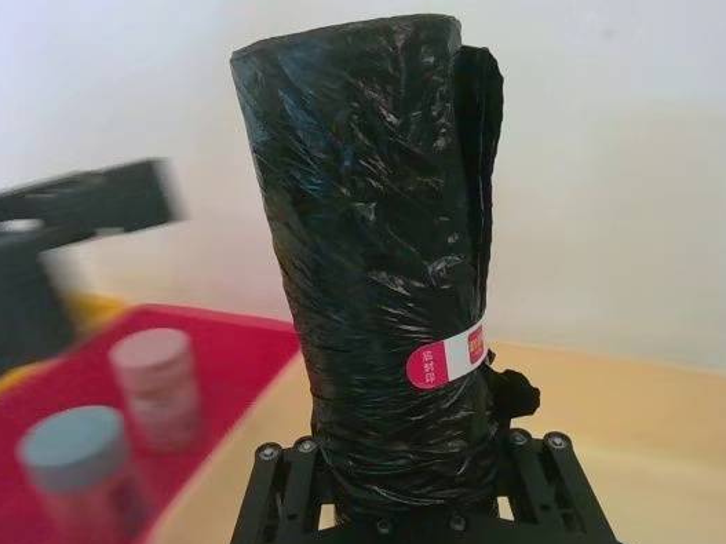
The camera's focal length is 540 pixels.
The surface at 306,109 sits 97 millimetres from the camera.
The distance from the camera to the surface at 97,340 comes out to 419 millimetres.
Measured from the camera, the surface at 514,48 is 367 millimetres away.
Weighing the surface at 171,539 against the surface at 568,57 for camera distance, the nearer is the surface at 171,539.
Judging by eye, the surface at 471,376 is 124 millimetres from the camera.
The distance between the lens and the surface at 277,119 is 101 millimetres.
